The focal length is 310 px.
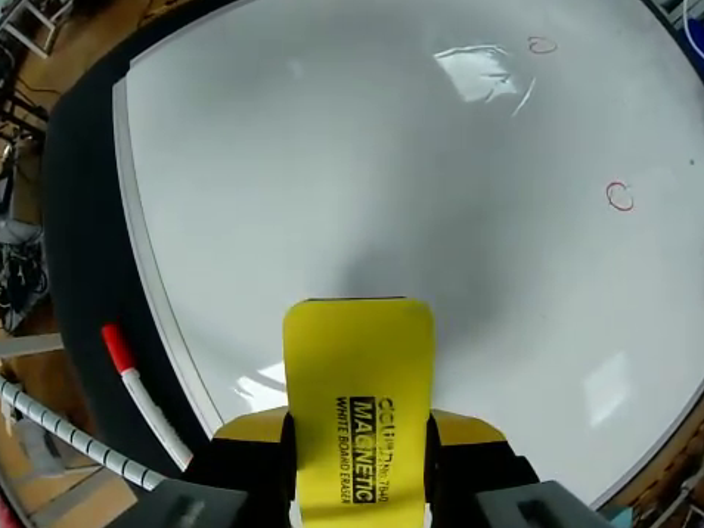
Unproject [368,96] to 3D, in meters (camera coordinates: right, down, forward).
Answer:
(0.010, -0.114, 0.191)

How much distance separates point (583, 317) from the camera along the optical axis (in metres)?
0.17

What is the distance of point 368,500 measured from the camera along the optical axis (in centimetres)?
8.2

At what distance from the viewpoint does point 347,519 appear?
81mm

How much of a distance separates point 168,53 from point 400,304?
0.30m

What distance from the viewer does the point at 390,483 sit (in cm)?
8.3

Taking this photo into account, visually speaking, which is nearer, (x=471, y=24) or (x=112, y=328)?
(x=112, y=328)

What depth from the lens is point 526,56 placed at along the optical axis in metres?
0.19

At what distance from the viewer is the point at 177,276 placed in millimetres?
181

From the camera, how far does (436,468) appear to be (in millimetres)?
69

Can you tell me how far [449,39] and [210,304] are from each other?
0.877 ft

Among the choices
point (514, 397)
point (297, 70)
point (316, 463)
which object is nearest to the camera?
point (316, 463)

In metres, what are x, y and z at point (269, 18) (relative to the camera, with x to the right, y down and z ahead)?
(-0.073, -0.216, 0.202)

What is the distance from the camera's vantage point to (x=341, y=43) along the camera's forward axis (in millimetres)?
196

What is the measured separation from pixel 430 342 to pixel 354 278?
94mm

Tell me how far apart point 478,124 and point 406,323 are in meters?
0.17

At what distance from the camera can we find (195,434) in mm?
174

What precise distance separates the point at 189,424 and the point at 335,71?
0.27 meters

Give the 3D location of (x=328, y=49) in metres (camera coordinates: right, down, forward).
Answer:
(-0.019, -0.164, 0.196)

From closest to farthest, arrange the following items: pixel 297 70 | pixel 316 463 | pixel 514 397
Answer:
pixel 316 463, pixel 514 397, pixel 297 70

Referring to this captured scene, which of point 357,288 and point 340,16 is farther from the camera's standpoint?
point 340,16

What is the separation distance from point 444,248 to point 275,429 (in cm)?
14.0

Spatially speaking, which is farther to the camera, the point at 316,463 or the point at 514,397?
the point at 514,397
